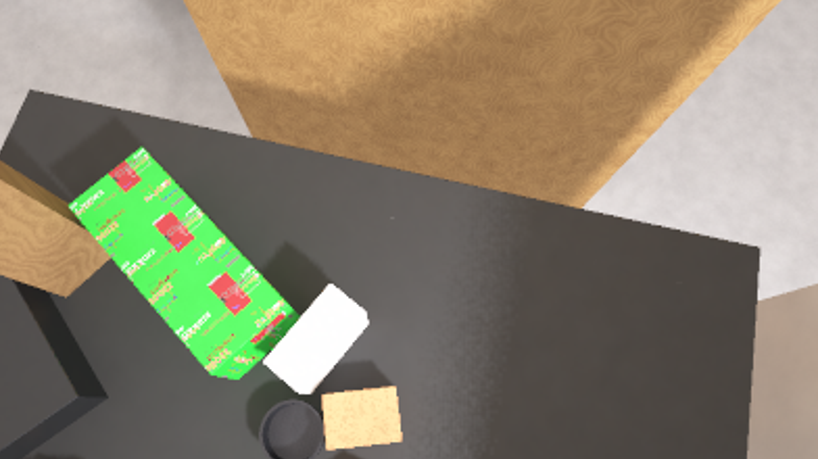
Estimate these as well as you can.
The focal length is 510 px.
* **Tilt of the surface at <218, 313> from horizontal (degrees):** 0°
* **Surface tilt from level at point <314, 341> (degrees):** 0°
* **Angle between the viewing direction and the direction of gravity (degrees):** 20°
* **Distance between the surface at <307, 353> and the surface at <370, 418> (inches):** 3.2 inches
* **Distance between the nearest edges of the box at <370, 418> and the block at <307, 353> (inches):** 0.5 inches
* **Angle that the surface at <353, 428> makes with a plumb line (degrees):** 90°
